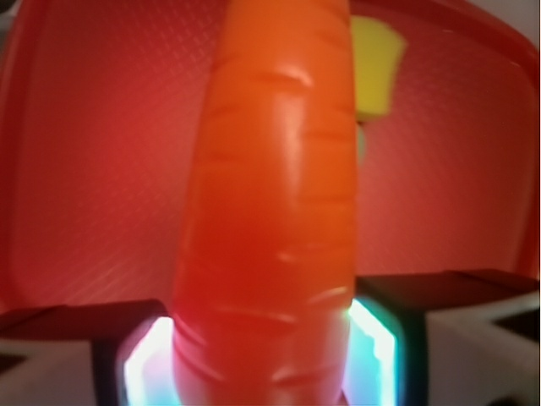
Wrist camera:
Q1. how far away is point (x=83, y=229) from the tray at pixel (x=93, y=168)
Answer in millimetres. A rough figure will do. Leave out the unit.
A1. 43

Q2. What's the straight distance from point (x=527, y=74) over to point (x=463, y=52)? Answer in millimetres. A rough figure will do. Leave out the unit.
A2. 58

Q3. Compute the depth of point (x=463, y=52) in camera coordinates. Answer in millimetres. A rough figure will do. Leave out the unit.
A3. 174

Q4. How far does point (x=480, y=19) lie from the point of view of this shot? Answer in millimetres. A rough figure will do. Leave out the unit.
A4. 162

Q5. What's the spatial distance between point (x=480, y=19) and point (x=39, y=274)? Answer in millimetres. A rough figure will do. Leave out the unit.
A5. 351

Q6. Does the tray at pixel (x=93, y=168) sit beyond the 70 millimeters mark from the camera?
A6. Yes.

